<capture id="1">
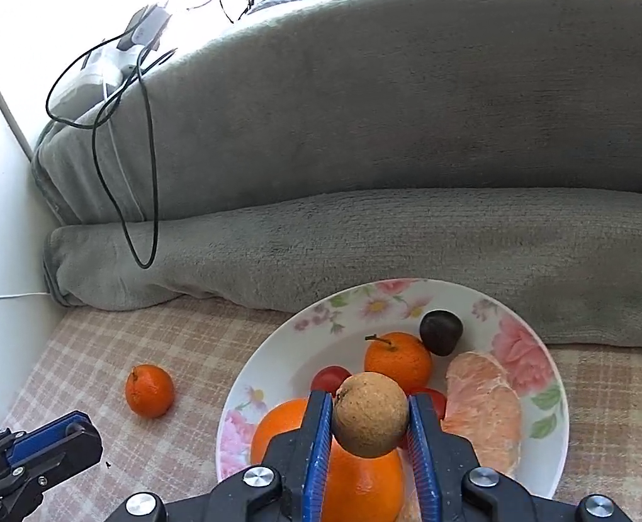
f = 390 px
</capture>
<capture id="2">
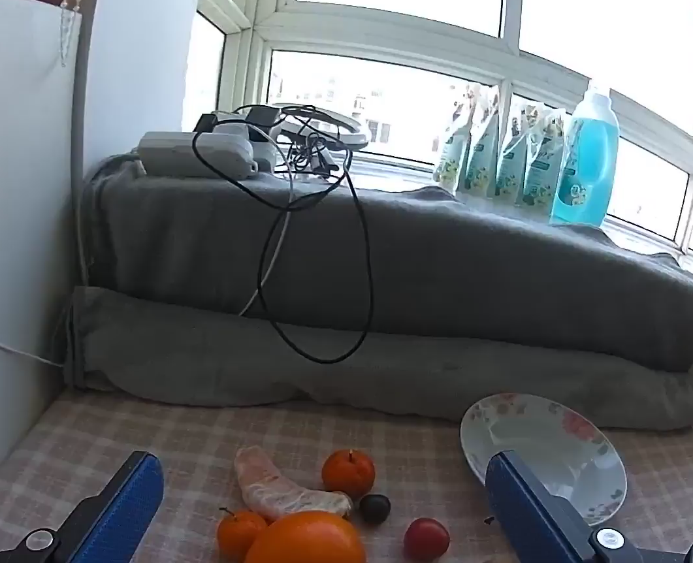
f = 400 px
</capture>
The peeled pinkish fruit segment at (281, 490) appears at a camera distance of 25.7 cm.
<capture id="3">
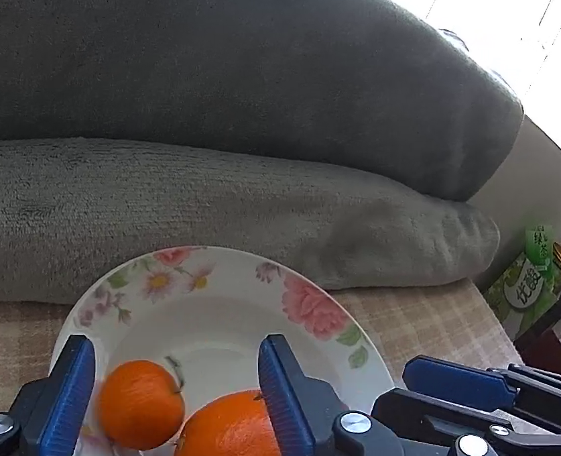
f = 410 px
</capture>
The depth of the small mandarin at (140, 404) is 13.6 cm.
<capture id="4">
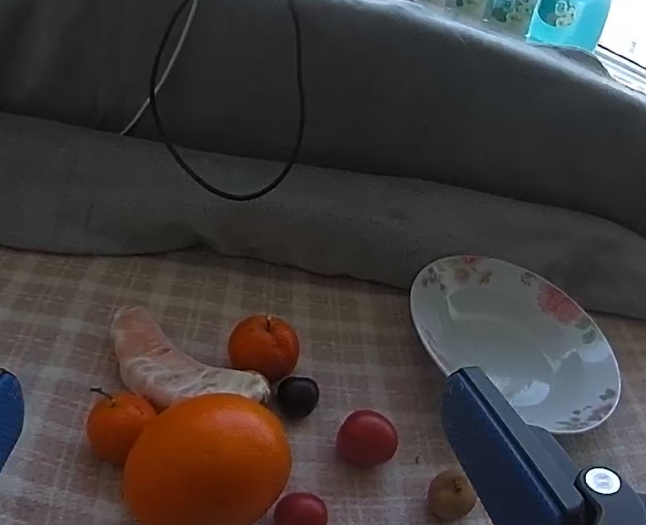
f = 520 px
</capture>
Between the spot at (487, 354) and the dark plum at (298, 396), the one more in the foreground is the dark plum at (298, 396).
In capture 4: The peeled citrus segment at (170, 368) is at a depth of 26.4 cm.
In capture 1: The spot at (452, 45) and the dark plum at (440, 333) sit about 15.0 cm from each other.
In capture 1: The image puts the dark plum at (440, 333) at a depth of 19.2 cm.
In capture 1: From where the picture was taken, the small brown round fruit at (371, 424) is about 10.4 cm away.
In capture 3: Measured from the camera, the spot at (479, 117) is 33.4 cm away.
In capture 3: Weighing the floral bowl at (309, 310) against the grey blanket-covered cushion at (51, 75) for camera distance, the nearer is the grey blanket-covered cushion.
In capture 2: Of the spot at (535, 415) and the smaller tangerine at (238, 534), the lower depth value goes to the smaller tangerine at (238, 534).
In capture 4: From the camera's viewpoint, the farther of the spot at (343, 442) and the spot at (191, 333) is the spot at (191, 333).
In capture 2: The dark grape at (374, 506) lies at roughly 26.1 cm from the camera.
